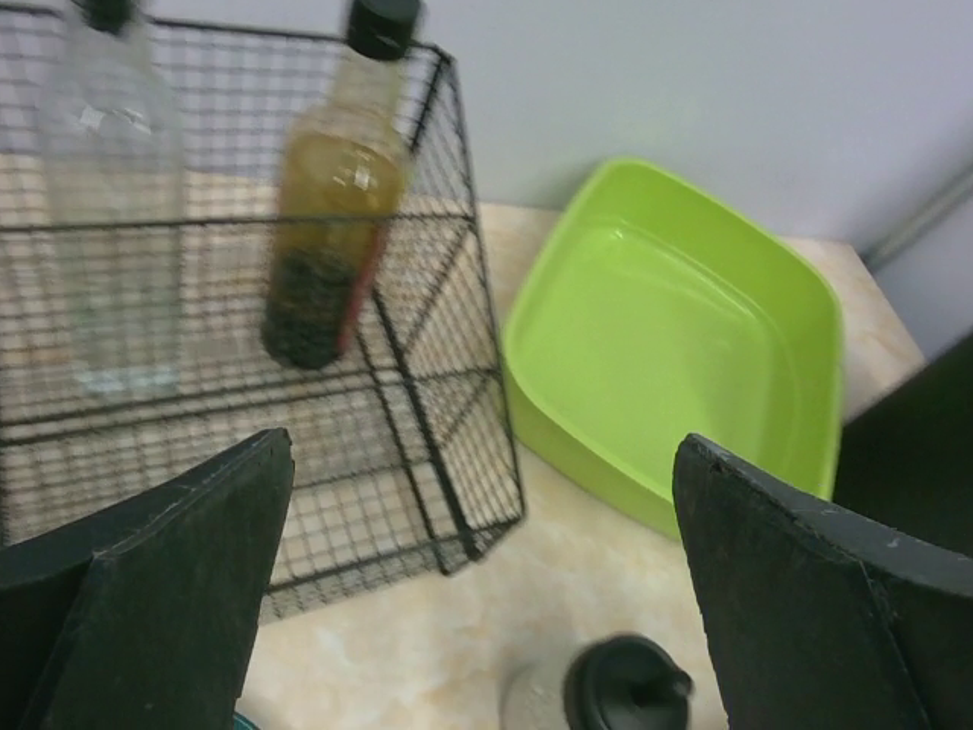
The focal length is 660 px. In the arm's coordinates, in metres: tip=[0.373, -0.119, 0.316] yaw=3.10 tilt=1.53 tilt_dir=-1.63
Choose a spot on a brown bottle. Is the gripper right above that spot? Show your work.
Brown bottle: at (330, 228)
Spot straight below the gripper: (305, 700)
Offset right in the picture ≈ -0.041 m, after correcting for the viewing angle (in raw pixels, the point is right of the landing spot)
Offset up in the picture ≈ 0.184 m
Picture right, in the arm's axes = (cos(yaw), sin(yaw)) = (cos(3.10), sin(3.10)) = (-0.999, 0.042)
Picture up, in the arm's axes = (-sin(yaw), cos(yaw)) = (-0.042, -0.999)
Move = offset right × picture right + offset up × picture up = -0.041 × (-0.999, 0.042) + 0.184 × (-0.042, -0.999) = (0.033, -0.186) m
Target = tip + move = (0.373, -0.119) + (0.033, -0.186) = (0.406, -0.305) m
Distance to move = √(0.033² + (-0.186)²) = 0.189 m
Lined up (within 0.02 m)? 0.189 ≥ 0.02, so no
